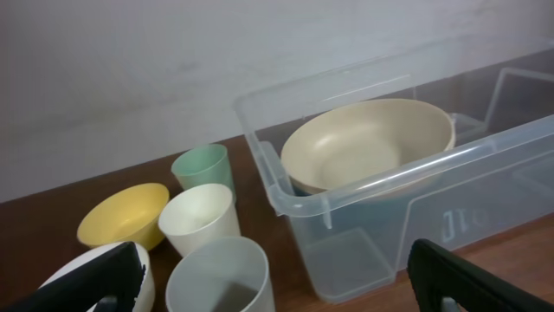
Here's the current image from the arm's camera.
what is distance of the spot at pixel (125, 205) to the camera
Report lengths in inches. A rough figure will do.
16 inches
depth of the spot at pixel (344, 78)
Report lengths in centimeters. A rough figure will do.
42 centimeters
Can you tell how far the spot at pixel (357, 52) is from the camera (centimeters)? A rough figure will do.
60 centimeters
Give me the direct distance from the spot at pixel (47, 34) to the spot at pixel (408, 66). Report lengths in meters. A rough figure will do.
0.61 meters
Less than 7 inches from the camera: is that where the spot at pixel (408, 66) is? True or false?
false
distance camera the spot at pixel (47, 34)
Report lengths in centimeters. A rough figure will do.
48 centimeters
